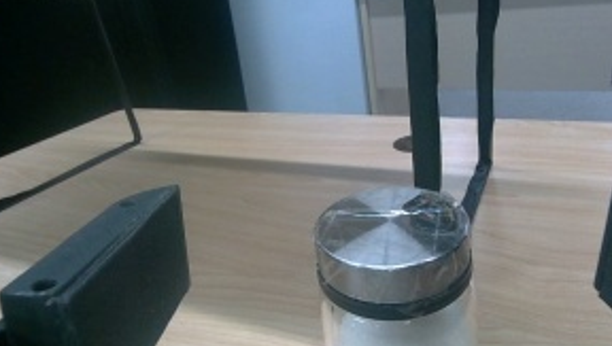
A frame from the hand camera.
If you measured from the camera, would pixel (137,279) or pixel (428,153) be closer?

Pixel (137,279).

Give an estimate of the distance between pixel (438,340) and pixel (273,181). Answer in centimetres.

44.3 cm.

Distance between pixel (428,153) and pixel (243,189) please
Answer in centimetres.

32.7 cm.

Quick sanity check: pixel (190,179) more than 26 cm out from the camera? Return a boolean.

True

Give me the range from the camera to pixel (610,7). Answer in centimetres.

139.8 cm.

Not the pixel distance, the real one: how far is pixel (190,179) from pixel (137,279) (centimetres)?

56.5 cm.

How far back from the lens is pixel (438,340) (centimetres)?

15.6 cm.

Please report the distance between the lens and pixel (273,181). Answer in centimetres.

58.8 cm.

